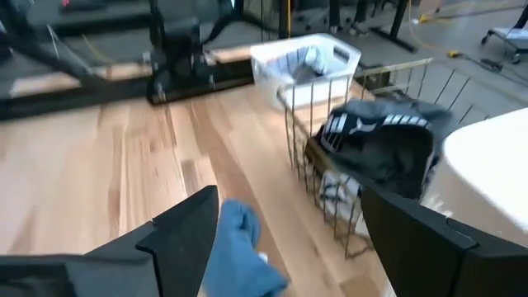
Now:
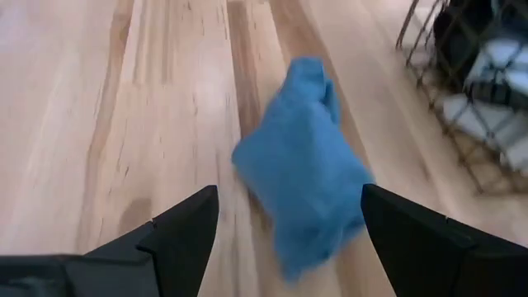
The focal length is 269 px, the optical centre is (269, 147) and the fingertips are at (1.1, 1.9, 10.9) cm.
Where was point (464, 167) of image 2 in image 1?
[338, 242]
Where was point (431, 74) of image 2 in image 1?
[315, 182]
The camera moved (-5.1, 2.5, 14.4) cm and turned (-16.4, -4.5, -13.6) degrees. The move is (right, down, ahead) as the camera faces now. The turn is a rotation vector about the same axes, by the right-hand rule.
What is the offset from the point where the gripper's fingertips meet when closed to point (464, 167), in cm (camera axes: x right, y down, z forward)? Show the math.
In image 1: (338, 242)
Lens distortion: small
Without the rotation = (338, 242) rotated by (16.4, 4.5, 13.6) degrees = (341, 178)
Shift in x = 341 − 464 = -123 px
Pixels from centre = 341 − 269 = 72 px
Depth = (focal length × move right − pixels from centre × move ahead) / shift = (269 × (-5.1) − 72 × 14.4) / (-123) = (-1371.9 − 1036.8) / (-123) = -2408.7 / (-123) = 19.6 cm
Right of the camera = (x − centre x) × depth / focal length = (464 − 269) × 19.6 / 269 = 14.2 cm
Down from the camera = (y − centre y) × depth / focal length = (167 − 147) × 19.6 / 269 = 1.5 cm
From the fingertips = (right, down, depth) − fingertips = (14.2, 1.5, 19.6) − (1.1, 1.9, 10.9) = (13.1, -0.4, 8.7) cm
Would closing now pinch that exact spot? no
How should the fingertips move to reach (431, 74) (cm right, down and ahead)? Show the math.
In image 1: (315, 182)
Lens distortion: small
Without the rotation = (315, 182) rotated by (16.4, 4.5, 13.6) degrees = (336, 118)
Shift in x = 336 − 431 = -95 px
Pixels from centre = 336 − 269 = 67 px
Depth = (focal length × move right − pixels from centre × move ahead) / shift = (269 × (-5.1) − 67 × 14.4) / (-95) = (-1371.9 − 964.8) / (-95) = -2336.7 / (-95) = 24.6 cm
Right of the camera ≈ 15.0 cm
Down from the camera ≈ -6.8 cm
From the fingertips = (right, down, depth) − fingertips = (15.0, -6.8, 24.6) − (1.1, 1.9, 10.9) = (13.9, -8.7, 13.7) cm
Would closing now pinch that exact spot? no
